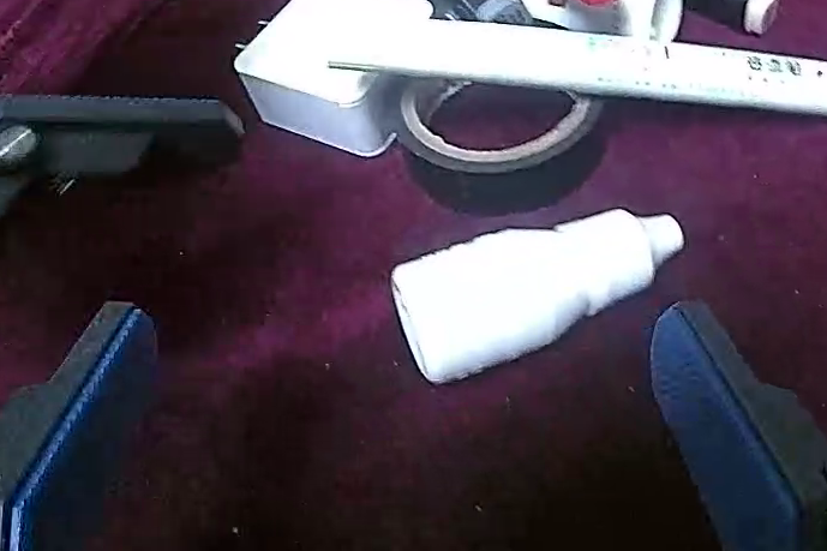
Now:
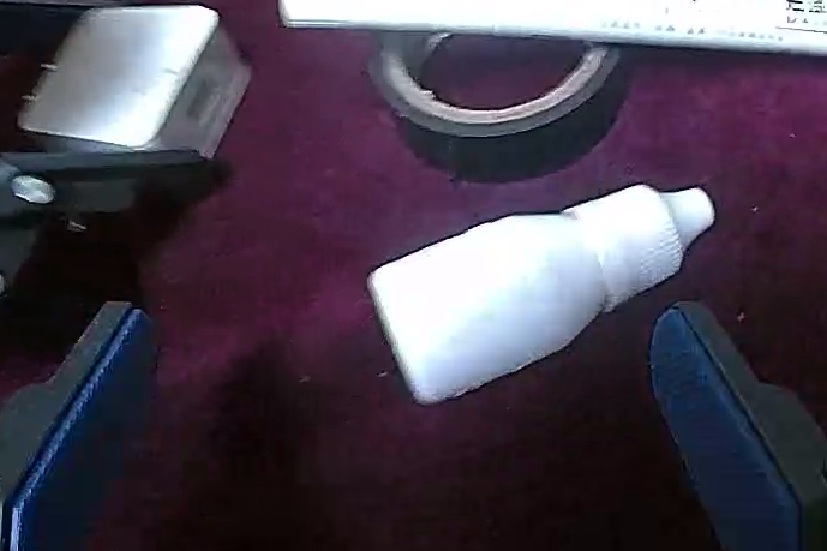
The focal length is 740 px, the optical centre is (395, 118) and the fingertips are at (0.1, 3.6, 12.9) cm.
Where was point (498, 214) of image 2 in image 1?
[498, 228]
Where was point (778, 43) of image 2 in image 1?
[741, 98]
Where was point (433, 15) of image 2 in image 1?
[450, 66]
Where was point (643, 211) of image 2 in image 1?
[622, 232]
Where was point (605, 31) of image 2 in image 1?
[592, 84]
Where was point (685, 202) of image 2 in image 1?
[659, 226]
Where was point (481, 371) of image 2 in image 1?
[482, 357]
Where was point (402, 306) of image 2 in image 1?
[413, 301]
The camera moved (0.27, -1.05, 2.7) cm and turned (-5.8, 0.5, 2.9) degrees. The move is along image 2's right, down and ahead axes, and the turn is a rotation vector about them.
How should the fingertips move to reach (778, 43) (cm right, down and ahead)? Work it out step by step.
Same point in image 1: (741, 98)
Lens distortion: too large to triangulate
Depth by eye ~ 14.0 cm
Right of the camera ~ 8.0 cm
Down from the camera ~ -1.6 cm
Offset = (right, down, depth) - fingertips = (8.0, -1.6, 14.0) - (0.1, 3.6, 12.9) = (7.9, -5.2, 1.1) cm
Between the fingers? no
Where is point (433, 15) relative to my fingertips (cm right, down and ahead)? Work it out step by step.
Same point in image 1: (450, 66)
Lens distortion: small
Corrected for the turn = (450, 66) rotated by (5.8, -0.5, -2.9) degrees = (440, -13)
Disparity in y = -13 - 15 = -28 px
Pixels from centre = -13 - 118 = -131 px
Depth = (focal length * move down - pixels from centre * move ahead) / disparity = (740 * (-1.05) - (-131) * 2.7) / (-28) = (-777 - (-353.7)) / (-28) = -423.3 / (-28) = 15.1 cm
Right of the camera = (x - centre x) * depth / focal length = (433 - 395) * 15.1 / 740 = 0.8 cm
Down from the camera = (y - centre y) * depth / focal length = (15 - 118) * 15.1 / 740 = -2.1 cm
Offset = (right, down, depth) - fingertips = (0.8, -2.1, 15.1) - (0.1, 3.6, 12.9) = (0.7, -5.7, 2.2) cm
Between the fingers? no
